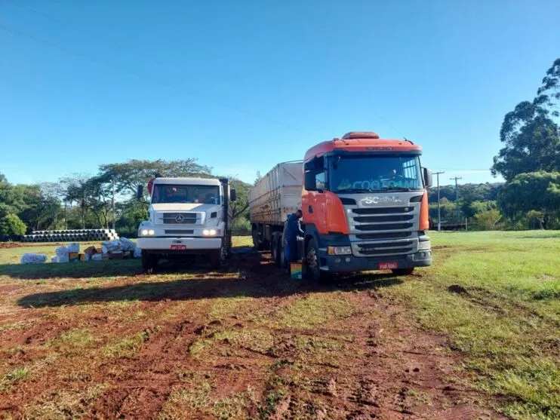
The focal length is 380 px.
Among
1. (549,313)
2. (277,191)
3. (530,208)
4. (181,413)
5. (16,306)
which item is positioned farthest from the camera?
(530,208)

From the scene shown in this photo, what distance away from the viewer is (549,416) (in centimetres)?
286

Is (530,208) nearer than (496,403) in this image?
No

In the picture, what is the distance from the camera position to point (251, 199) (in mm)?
19703

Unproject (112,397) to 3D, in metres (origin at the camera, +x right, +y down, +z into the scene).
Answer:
(-1.46, 1.64, 3.36)

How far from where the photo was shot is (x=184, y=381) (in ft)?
11.9

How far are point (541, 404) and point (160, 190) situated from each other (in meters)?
10.5

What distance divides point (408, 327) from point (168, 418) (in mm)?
3462

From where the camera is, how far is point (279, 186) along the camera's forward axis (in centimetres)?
1135

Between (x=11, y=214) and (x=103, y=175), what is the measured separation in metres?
10.6

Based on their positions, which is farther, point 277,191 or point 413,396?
point 277,191

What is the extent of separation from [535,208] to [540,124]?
1142 cm

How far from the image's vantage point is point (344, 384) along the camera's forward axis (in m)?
3.56

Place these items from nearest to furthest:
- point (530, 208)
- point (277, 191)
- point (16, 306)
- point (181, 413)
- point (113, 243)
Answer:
point (181, 413)
point (16, 306)
point (277, 191)
point (113, 243)
point (530, 208)

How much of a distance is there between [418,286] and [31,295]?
26.5 feet

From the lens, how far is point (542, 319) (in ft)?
17.0

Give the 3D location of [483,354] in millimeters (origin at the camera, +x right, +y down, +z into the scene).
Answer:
(2181, 1545, 4125)

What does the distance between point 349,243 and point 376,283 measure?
1331 millimetres

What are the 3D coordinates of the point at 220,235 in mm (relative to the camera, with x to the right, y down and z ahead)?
(-1678, 727, 10898)

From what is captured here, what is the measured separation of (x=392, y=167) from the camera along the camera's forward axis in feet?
26.7

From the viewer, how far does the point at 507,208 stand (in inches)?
1512

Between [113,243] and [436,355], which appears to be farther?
[113,243]

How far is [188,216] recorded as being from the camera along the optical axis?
35.2 feet
